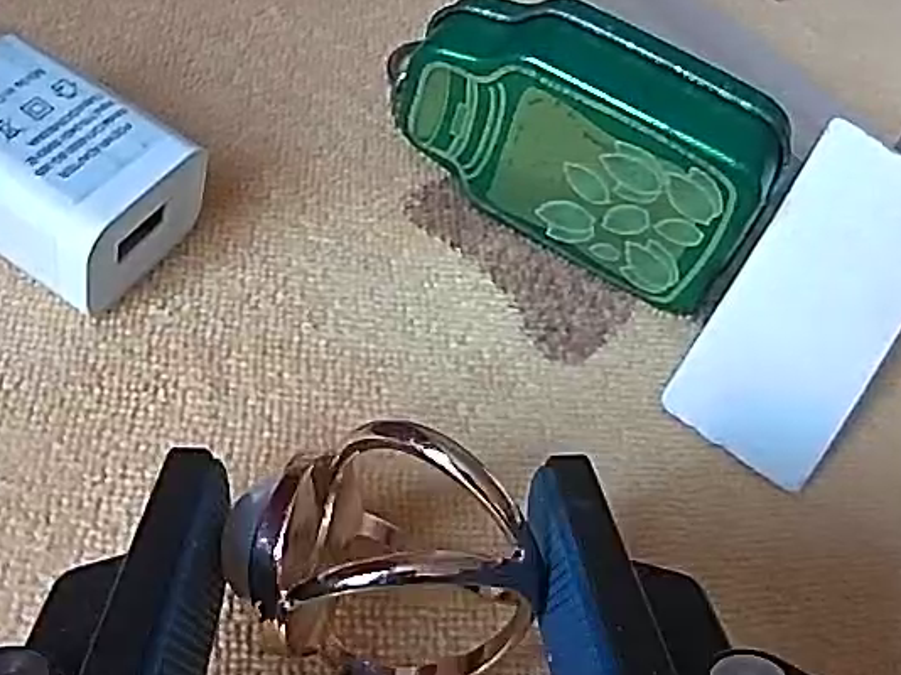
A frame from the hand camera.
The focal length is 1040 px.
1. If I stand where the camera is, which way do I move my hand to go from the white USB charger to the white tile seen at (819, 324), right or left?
Right
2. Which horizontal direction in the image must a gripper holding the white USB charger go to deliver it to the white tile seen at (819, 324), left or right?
Right
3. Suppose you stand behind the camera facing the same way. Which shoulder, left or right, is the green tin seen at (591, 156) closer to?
Right
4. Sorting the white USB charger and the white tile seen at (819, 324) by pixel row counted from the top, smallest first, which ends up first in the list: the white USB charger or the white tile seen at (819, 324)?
The white USB charger
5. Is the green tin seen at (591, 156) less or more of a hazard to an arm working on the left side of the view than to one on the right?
Less
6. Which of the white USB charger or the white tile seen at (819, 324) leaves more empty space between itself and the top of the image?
The white tile
